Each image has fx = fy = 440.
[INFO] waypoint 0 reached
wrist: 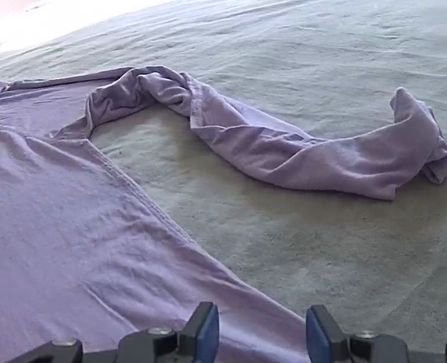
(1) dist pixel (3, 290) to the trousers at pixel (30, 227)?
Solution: 2.2 inches.
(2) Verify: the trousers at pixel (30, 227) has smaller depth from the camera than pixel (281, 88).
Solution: Yes.
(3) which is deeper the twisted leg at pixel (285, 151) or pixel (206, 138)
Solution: Pixel (206, 138).
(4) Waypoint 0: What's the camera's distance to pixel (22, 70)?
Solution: 24.8 inches.
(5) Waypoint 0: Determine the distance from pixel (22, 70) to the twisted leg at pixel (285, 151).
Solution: 20.7 inches.
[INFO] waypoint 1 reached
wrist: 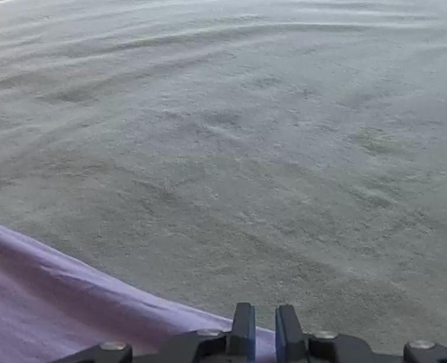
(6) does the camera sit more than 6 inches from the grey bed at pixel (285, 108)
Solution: Yes.
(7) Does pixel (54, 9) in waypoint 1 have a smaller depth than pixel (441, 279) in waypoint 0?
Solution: No.
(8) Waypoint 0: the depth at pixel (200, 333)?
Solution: 4.1 inches.
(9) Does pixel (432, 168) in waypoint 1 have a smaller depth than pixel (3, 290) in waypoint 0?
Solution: No.
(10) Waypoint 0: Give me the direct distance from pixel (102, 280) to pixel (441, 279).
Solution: 6.6 inches.
